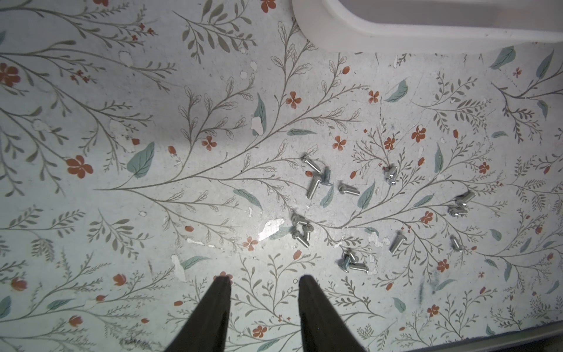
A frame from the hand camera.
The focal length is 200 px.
Input: Should the TCP slide left or right to align with the pin-like screw at 308,162?
Output: Right, that's it.
Input: What vertical jog, in the gripper frame, puts the fingertips in line with the pin-like screw at 308,162?
Output: 11 millimeters up relative to the gripper axis.
